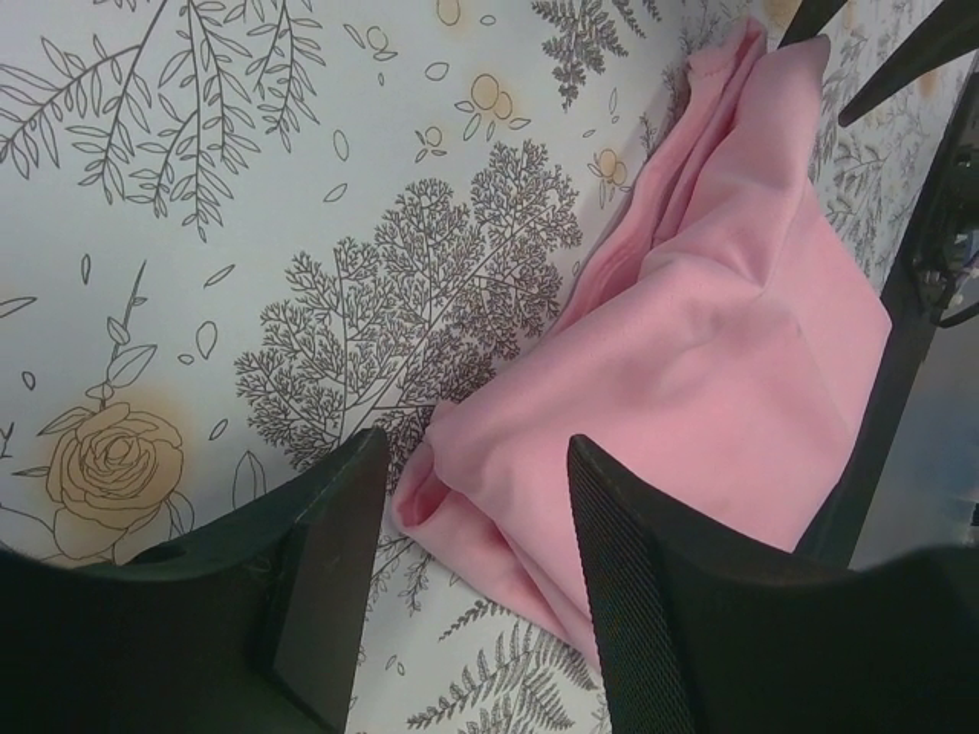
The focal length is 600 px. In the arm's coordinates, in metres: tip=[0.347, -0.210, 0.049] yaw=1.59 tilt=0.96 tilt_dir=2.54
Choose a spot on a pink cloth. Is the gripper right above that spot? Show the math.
Pink cloth: at (664, 317)
Going straight down, the gripper lands at: (443, 435)
Gap right in the picture ≈ 0.058 m
Gap up in the picture ≈ 0.031 m
Picture right, in the arm's axes = (cos(yaw), sin(yaw)) = (cos(1.59), sin(1.59)) = (-0.019, 1.000)
Picture up, in the arm's axes = (-sin(yaw), cos(yaw)) = (-1.000, -0.019)
Move = gap right · picture right + gap up · picture up = 0.058 · (-0.019, 1.000) + 0.031 · (-1.000, -0.019) = (-0.032, 0.057) m
Target = tip + move = (0.347, -0.210) + (-0.032, 0.057) = (0.315, -0.153) m
Distance to move = √((-0.032)² + 0.057²) = 0.065 m
Lined up (within 0.02 m)? 0.065 ≥ 0.02, so no
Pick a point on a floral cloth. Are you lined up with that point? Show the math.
Floral cloth: at (294, 217)
Going straight down, the gripper lands at: (443, 435)
Gap right in the picture ≈ -0.029 m
Gap up in the picture ≈ 0.056 m
Picture right, in the arm's axes = (cos(yaw), sin(yaw)) = (cos(1.59), sin(1.59)) = (-0.019, 1.000)
Picture up, in the arm's axes = (-sin(yaw), cos(yaw)) = (-1.000, -0.019)
Move = gap right · picture right + gap up · picture up = -0.029 · (-0.019, 1.000) + 0.056 · (-1.000, -0.019) = (-0.055, -0.030) m
Target = tip + move = (0.347, -0.210) + (-0.055, -0.030) = (0.292, -0.240) m
Distance to move = √((-0.055)² + (-0.030)²) = 0.063 m
Lined up (within 0.02 m)? 0.063 ≥ 0.02, so no
